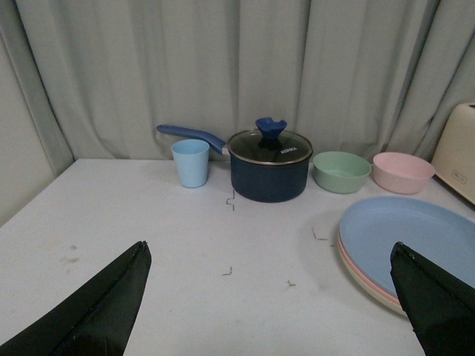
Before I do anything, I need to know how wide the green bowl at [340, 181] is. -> About 11.0 centimeters.
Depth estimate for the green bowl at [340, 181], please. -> About 58.5 centimeters.
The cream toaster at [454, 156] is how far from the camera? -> About 60.0 centimeters.
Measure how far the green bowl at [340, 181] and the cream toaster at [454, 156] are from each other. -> About 24.7 centimeters.
